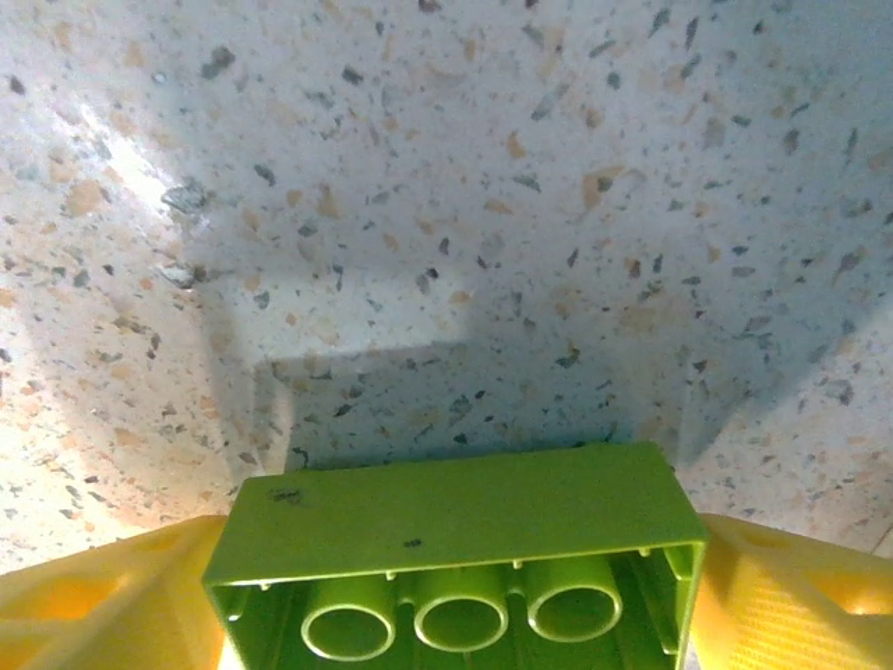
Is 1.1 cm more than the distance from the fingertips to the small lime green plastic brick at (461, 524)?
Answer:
no
